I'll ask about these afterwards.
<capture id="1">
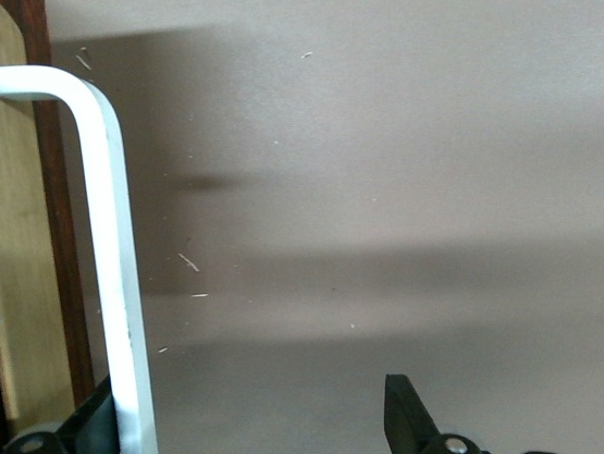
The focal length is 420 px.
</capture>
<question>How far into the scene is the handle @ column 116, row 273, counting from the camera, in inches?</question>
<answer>4.7 in</answer>
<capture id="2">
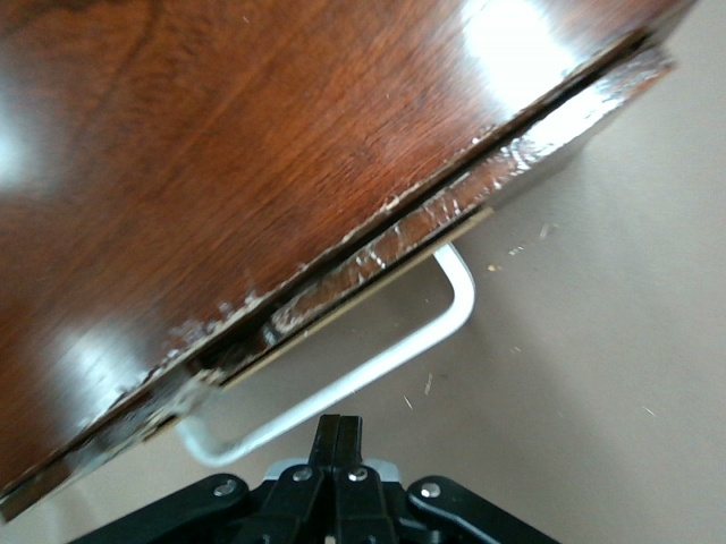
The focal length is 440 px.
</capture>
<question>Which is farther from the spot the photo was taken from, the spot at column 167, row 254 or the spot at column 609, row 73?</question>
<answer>The spot at column 167, row 254</answer>
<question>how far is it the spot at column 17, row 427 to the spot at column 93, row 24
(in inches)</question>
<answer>6.6 in</answer>
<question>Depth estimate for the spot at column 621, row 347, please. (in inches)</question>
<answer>11.8 in</answer>
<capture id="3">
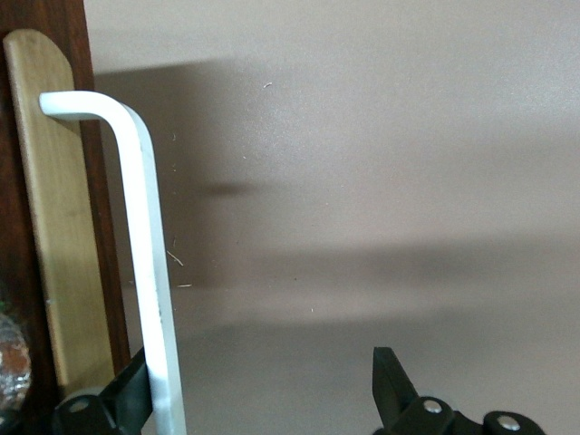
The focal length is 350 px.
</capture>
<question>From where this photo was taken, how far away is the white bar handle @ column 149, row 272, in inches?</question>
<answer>4.8 in</answer>
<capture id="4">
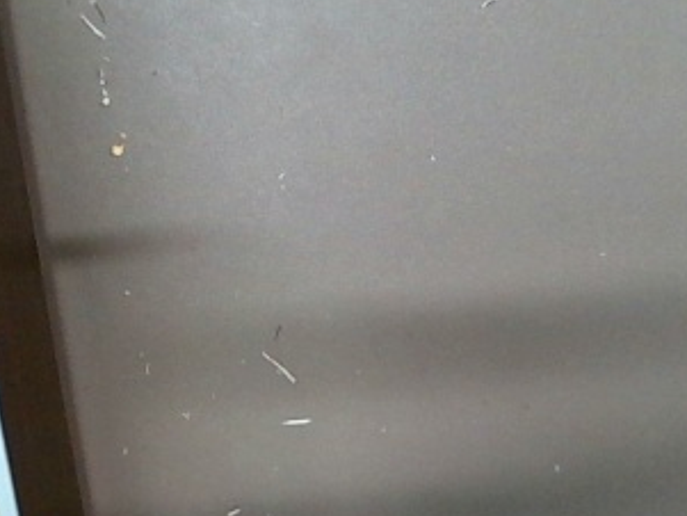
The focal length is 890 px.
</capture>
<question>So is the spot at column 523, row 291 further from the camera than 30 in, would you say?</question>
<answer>No</answer>
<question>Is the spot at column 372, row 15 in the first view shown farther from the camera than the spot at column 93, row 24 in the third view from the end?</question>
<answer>Yes</answer>
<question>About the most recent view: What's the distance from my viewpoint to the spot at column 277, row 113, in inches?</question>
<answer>13.0 in</answer>
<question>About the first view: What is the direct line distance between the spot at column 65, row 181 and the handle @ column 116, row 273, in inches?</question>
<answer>2.4 in</answer>
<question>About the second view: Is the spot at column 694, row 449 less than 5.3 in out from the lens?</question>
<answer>No</answer>
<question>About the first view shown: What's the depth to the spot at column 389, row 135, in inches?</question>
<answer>10.4 in</answer>
